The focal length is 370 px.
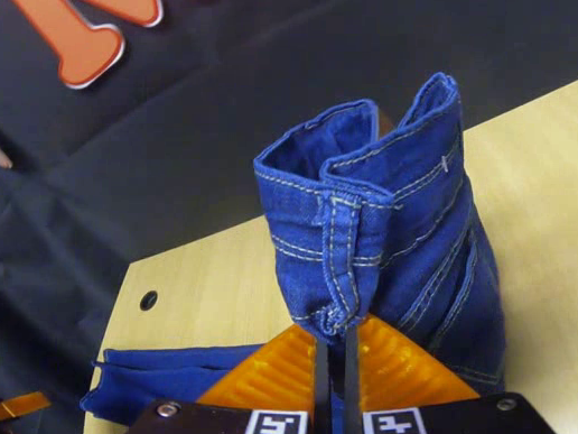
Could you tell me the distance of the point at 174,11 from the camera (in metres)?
0.283

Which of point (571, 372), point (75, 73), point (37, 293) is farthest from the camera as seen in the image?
point (37, 293)

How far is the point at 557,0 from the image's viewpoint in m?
0.259

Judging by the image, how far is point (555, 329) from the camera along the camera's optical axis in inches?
10.26

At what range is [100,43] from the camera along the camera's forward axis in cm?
30.5

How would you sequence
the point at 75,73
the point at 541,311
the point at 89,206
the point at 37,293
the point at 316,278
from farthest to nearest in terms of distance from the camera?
the point at 37,293, the point at 89,206, the point at 75,73, the point at 541,311, the point at 316,278

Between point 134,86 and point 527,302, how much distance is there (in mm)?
498

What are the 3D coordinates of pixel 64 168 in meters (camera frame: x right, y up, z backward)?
(-0.354, 0.068, -0.480)

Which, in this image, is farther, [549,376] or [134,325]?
[134,325]

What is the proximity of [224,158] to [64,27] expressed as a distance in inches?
11.09

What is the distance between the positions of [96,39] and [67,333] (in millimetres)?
854

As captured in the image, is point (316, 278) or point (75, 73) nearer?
point (316, 278)

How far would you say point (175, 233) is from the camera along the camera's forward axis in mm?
630

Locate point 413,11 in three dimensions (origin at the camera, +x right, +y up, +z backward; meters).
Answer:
(0.123, 0.231, -0.288)

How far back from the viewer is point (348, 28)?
1.008ft

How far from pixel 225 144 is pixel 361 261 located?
0.368m

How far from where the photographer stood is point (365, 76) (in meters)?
0.361

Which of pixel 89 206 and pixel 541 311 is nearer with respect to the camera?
pixel 541 311

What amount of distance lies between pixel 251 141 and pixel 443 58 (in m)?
0.262

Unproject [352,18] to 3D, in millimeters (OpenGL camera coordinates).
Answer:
(59, 219, -297)

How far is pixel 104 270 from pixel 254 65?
0.617m

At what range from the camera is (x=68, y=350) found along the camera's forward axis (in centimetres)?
82.7

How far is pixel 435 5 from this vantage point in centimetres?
28.0
